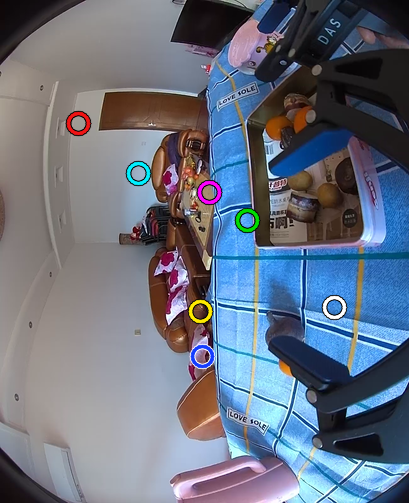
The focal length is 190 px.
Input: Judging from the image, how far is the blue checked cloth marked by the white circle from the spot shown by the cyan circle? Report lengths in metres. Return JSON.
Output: {"answer_m": 4.19}
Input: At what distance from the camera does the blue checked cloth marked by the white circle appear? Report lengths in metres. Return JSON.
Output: {"answer_m": 0.17}
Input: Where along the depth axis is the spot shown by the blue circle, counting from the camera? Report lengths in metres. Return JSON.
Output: {"answer_m": 1.23}
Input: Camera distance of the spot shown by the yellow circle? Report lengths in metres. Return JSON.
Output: {"answer_m": 1.81}
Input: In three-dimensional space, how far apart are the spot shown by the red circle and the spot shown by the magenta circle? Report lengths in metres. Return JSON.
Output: {"answer_m": 3.79}
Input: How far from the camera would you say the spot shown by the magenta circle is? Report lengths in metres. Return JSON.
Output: {"answer_m": 1.42}
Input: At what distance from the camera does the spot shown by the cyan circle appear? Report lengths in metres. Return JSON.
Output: {"answer_m": 3.53}
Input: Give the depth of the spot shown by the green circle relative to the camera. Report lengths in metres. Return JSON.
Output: {"answer_m": 0.28}
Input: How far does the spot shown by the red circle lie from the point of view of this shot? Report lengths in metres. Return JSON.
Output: {"answer_m": 2.49}
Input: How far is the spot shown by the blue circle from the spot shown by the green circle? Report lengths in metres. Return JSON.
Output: {"answer_m": 1.22}
